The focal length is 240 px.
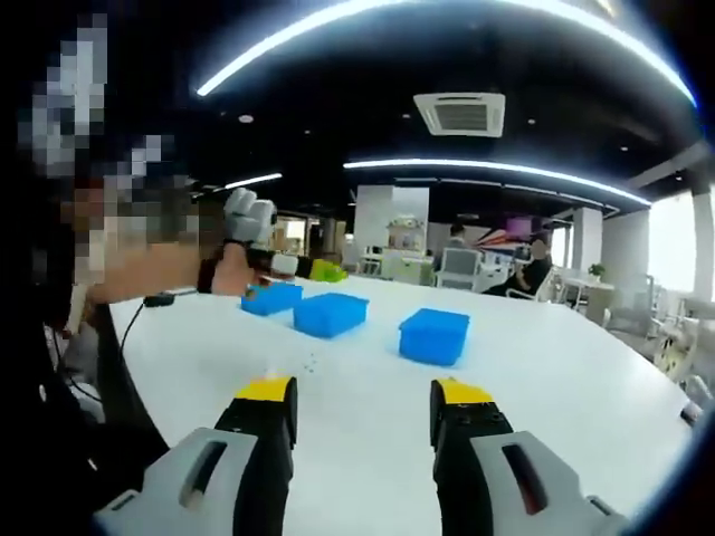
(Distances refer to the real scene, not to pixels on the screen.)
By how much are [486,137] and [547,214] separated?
115.68 inches

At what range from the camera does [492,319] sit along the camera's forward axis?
64.1cm

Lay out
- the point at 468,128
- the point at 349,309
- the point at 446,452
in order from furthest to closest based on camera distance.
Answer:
the point at 468,128 > the point at 349,309 > the point at 446,452

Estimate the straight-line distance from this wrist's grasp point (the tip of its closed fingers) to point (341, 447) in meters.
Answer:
0.140

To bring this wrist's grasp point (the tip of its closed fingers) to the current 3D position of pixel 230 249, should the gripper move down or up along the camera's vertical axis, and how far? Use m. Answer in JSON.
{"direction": "up", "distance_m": 0.082}

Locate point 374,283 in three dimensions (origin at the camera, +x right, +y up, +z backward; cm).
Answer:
(5.1, -6.7, -116.1)

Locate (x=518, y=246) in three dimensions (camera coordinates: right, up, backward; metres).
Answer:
(2.233, 0.338, -2.864)

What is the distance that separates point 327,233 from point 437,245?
2.260m

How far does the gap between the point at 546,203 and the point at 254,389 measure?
5.868 meters

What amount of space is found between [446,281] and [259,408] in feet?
9.360

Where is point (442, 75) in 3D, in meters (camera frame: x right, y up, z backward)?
(0.732, 1.815, -1.539)

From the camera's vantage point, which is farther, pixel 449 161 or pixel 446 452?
pixel 449 161

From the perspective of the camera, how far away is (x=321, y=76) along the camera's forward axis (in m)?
1.784

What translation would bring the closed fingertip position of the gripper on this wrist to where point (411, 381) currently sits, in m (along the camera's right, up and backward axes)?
(0.060, -0.114, -0.194)

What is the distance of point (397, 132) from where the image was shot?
9.445 feet

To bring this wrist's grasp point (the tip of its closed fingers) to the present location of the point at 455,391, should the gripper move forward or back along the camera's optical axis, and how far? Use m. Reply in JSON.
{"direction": "back", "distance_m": 0.040}

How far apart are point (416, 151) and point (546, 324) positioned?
3505 millimetres

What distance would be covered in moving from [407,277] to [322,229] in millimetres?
2101

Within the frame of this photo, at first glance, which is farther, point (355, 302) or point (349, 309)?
point (355, 302)

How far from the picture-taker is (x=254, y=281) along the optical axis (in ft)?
1.010

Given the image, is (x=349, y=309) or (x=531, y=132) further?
(x=531, y=132)

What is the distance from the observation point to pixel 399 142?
3165 mm

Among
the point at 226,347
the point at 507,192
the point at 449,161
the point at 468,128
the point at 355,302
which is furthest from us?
the point at 507,192

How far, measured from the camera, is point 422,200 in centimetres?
426.8

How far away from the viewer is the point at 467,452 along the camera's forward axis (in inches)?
1.92

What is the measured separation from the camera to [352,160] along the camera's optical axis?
4.031 m

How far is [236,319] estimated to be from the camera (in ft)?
1.607
